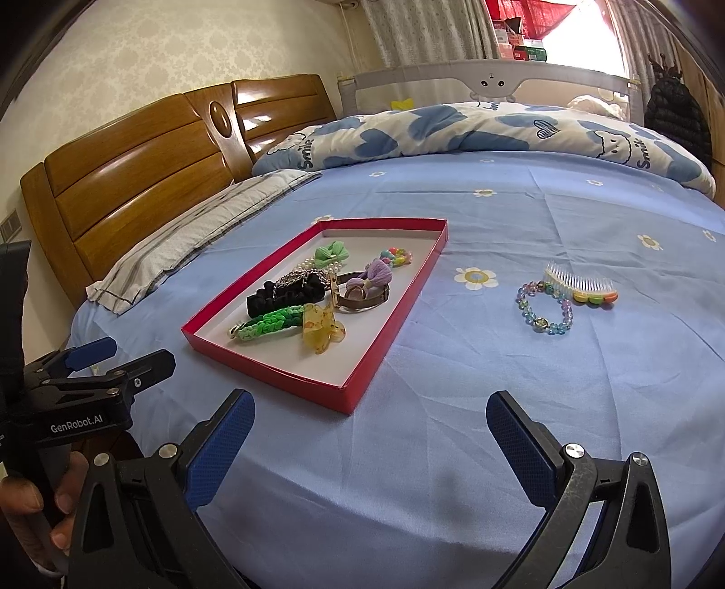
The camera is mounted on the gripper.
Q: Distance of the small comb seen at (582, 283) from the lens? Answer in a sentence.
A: The distance from the camera to the small comb seen at (582, 283) is 22.9 cm.
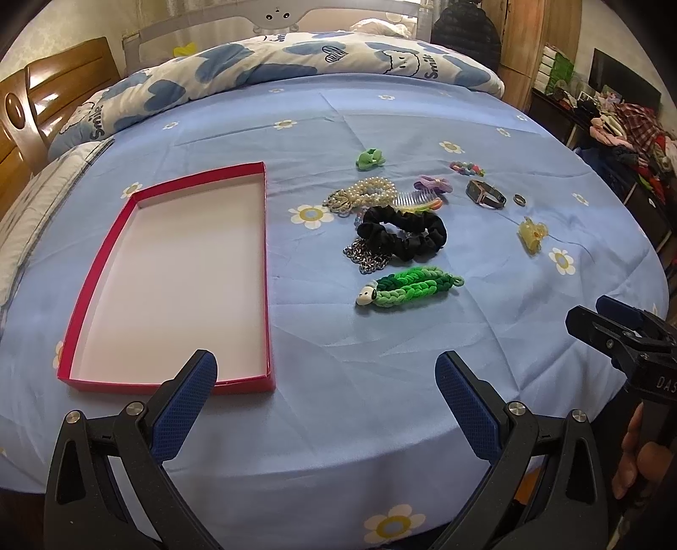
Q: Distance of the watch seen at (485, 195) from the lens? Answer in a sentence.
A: The distance from the camera to the watch seen at (485, 195) is 29.8 cm.
